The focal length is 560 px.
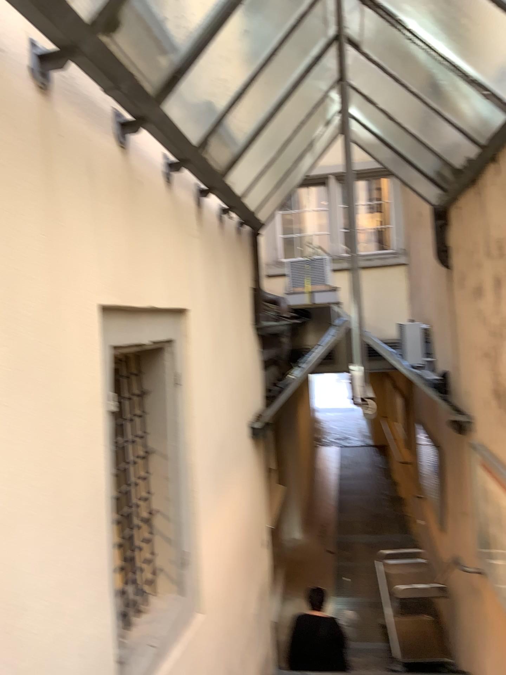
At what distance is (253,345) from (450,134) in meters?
2.40

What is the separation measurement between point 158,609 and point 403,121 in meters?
3.20

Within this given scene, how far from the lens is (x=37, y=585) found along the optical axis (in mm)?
1543

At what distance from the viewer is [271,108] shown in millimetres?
3244

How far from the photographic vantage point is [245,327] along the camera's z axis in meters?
4.70

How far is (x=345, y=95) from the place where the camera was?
373cm

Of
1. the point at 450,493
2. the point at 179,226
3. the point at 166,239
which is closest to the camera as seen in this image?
the point at 166,239

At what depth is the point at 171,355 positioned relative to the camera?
118 inches

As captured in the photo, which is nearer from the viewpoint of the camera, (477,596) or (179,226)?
(179,226)

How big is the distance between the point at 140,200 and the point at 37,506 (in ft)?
4.59

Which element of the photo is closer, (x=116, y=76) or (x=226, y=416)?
(x=116, y=76)

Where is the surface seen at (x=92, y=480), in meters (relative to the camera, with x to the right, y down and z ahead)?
(-0.54, 0.48, 1.89)

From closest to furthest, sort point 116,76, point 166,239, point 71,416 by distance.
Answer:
point 71,416
point 116,76
point 166,239

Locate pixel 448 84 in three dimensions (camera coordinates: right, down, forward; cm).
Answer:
(97, -126, 282)

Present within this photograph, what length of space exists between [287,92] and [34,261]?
2.22m

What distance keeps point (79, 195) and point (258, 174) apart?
2309 millimetres

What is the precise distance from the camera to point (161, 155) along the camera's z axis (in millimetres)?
2729

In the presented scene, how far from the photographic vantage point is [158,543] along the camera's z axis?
2982 mm

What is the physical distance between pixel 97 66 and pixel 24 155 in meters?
0.46

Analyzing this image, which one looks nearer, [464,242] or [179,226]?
[179,226]

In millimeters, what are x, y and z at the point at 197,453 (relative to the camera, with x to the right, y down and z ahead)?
(-323, 677, 3225)

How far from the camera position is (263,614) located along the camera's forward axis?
498 cm

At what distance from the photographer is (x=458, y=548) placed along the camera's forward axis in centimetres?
458
